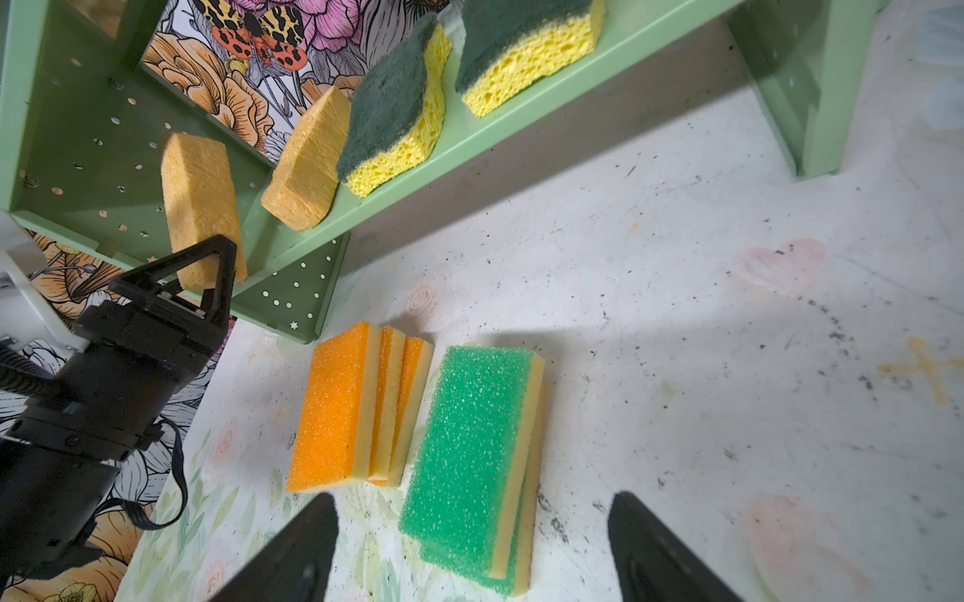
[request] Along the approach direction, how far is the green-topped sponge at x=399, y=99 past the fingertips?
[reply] 16.3 centimeters
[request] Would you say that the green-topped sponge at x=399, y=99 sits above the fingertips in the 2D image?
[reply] yes
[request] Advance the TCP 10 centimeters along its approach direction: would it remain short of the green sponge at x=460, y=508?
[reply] no
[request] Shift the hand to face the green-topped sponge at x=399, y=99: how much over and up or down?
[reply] left 3.9 centimeters, up 10.5 centimeters
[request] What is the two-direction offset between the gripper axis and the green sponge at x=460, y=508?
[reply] left 0.5 centimeters, down 8.6 centimeters
